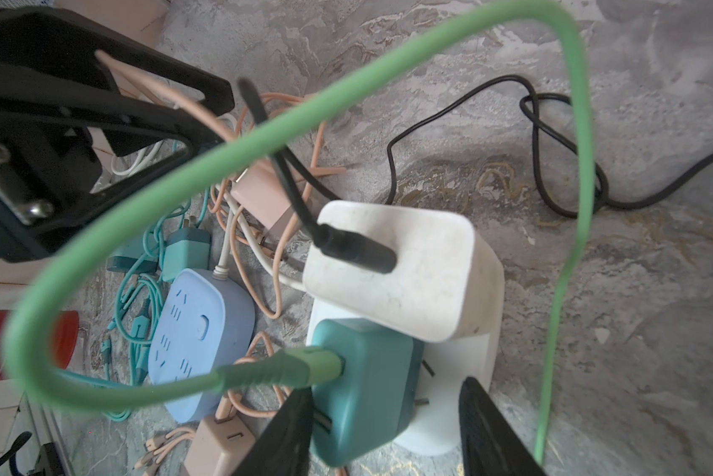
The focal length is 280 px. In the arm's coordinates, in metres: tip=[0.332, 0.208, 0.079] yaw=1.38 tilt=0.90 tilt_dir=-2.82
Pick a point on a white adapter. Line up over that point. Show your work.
White adapter: pixel (406, 302)
Going straight down, the gripper lands at: (375, 396)
Gap right in the picture: about 0.016 m
Gap up in the picture: about 0.028 m
Picture right, in the arm's axes = (cos(yaw), sin(yaw)) = (cos(1.38), sin(1.38)) = (0.190, 0.982)
Picture up, in the arm's axes = (-sin(yaw), cos(yaw)) = (-0.982, 0.190)
Move = gap right * picture right + gap up * picture up = 0.016 * (0.190, 0.982) + 0.028 * (-0.982, 0.190) = (-0.024, 0.021) m
Target = tip + move = (0.332, 0.208) + (-0.024, 0.021) = (0.308, 0.229) m
Distance to move = sqrt((-0.024)^2 + 0.021^2) = 0.032 m
Lined up already (within 0.02 m)? 0.032 >= 0.02, so no
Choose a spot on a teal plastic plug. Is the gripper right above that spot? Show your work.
Teal plastic plug: pixel (187, 253)
Going straight down, the gripper lands at: (375, 396)
Gap right in the picture: about -0.243 m
Gap up in the picture: about 0.082 m
Picture right, in the arm's axes = (cos(yaw), sin(yaw)) = (cos(1.38), sin(1.38)) = (0.190, 0.982)
Picture up, in the arm's axes = (-sin(yaw), cos(yaw)) = (-0.982, 0.190)
Move = gap right * picture right + gap up * picture up = -0.243 * (0.190, 0.982) + 0.082 * (-0.982, 0.190) = (-0.127, -0.223) m
Target = tip + move = (0.332, 0.208) + (-0.127, -0.223) = (0.205, -0.015) m
Distance to move = sqrt((-0.127)^2 + (-0.223)^2) = 0.257 m
Lined up (within 0.02 m)? 0.257 >= 0.02, so no
